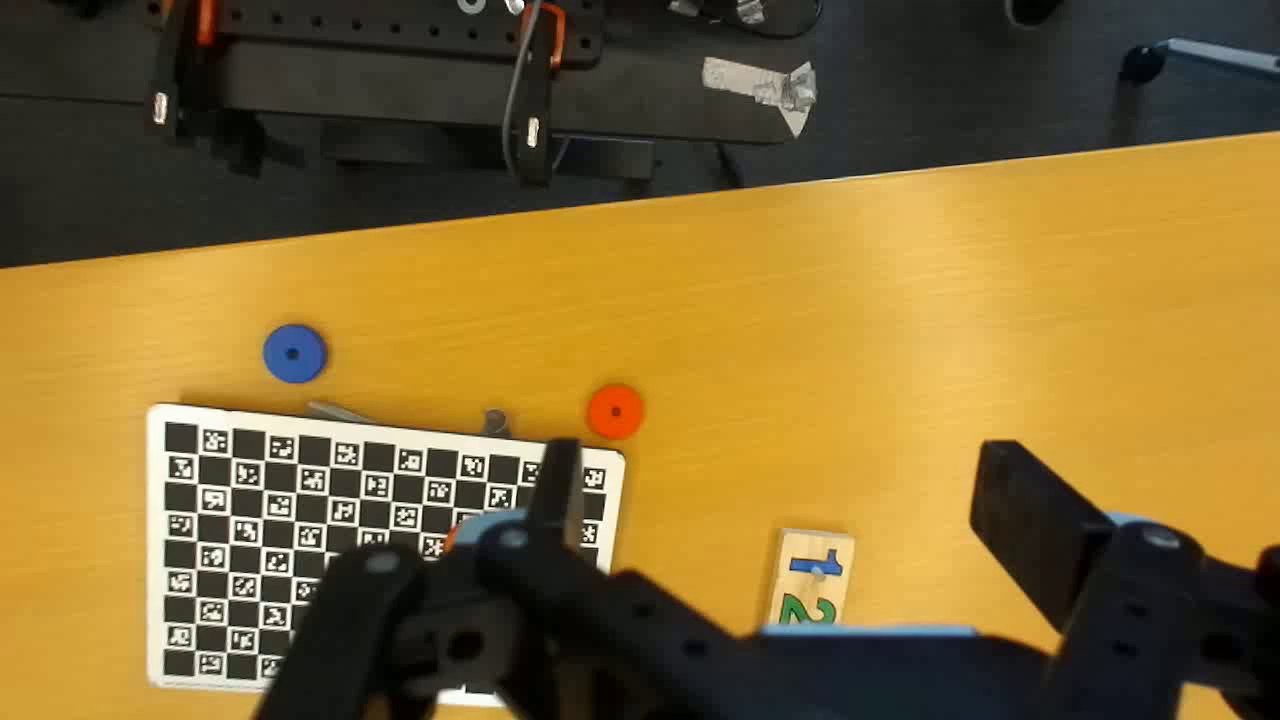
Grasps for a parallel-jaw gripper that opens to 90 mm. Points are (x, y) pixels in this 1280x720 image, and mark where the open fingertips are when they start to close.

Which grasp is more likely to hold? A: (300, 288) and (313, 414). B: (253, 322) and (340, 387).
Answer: B

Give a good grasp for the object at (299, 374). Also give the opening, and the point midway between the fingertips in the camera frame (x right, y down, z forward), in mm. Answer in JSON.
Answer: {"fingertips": [[279, 311], [320, 393]], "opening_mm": 58, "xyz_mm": [-222, -8, 475]}

